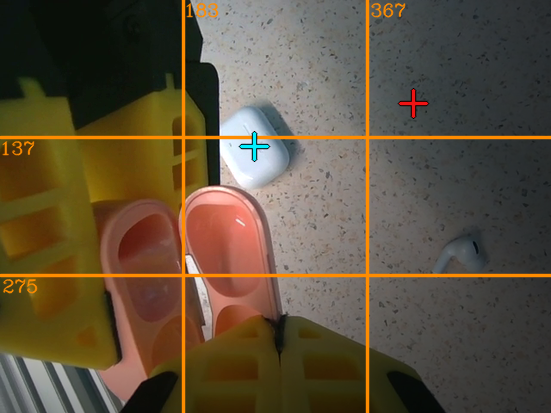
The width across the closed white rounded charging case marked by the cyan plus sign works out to 1.7 inches.
